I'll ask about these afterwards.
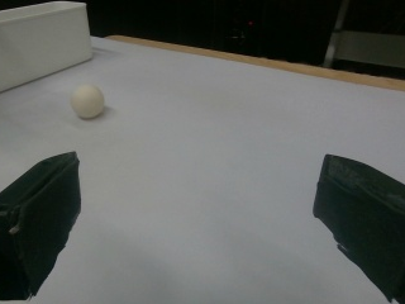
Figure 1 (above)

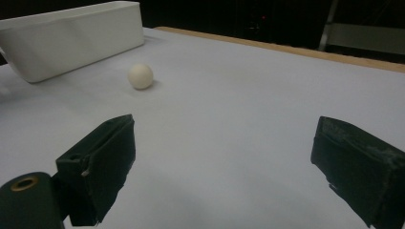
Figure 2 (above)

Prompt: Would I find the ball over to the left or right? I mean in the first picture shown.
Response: Left

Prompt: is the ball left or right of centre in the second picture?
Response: Left

